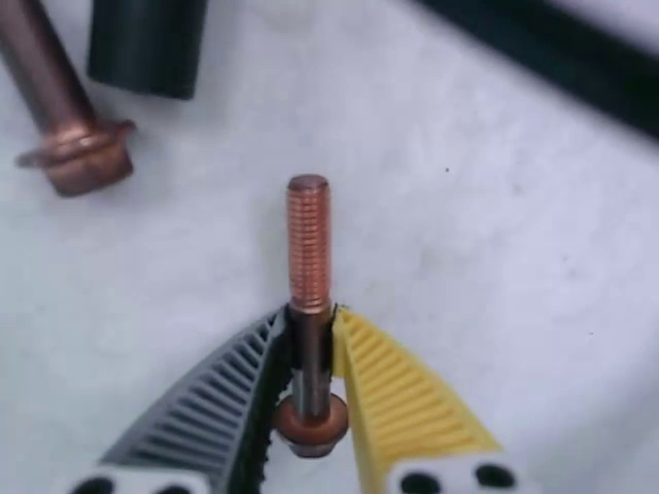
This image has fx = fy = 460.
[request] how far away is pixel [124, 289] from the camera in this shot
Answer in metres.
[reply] Close to 0.117 m.
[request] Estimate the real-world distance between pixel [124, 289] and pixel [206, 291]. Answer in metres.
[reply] 0.020 m
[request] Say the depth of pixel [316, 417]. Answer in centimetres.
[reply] Estimated at 12.4 cm.
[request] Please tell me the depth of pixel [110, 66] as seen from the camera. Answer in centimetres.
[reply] The camera is 8.5 cm from pixel [110, 66].
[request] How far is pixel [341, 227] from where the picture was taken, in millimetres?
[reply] Somewhere near 130 mm.
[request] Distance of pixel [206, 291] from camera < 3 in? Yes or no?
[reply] No.
